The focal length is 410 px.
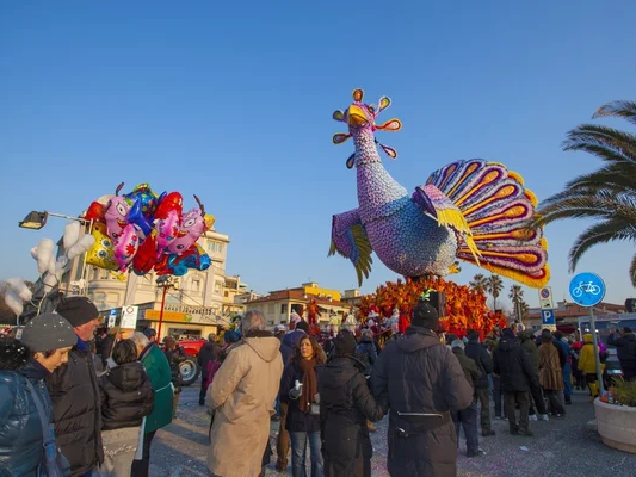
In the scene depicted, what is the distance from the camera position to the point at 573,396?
10.3m

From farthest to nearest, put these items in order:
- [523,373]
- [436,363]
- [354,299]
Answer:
1. [354,299]
2. [523,373]
3. [436,363]

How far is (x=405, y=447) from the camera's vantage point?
288 cm

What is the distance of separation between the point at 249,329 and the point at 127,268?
13.4m

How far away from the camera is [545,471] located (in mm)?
4585

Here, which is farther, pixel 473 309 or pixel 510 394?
pixel 473 309

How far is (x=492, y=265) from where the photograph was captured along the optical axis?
12485 mm

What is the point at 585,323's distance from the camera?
630 inches

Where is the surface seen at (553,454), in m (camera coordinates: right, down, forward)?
(2.95, 2.72, 5.18)

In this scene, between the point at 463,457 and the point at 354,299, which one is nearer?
the point at 463,457

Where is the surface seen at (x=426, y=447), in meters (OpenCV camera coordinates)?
(0.73, 1.41, 2.77)

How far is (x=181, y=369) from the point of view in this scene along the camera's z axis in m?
12.1

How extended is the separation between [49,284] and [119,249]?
2.26 meters

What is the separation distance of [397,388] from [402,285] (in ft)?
29.8

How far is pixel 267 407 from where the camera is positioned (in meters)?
3.23

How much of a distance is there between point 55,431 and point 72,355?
1.44 ft

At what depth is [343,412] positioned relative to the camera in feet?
10.5

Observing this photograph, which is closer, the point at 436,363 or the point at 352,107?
the point at 436,363

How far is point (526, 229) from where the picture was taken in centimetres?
806

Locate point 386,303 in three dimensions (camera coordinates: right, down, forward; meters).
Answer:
(1.93, 1.84, 11.65)

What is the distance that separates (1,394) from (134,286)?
55.9 feet

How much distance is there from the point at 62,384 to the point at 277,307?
44.9 m

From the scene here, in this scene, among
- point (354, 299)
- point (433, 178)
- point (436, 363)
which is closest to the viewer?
point (436, 363)
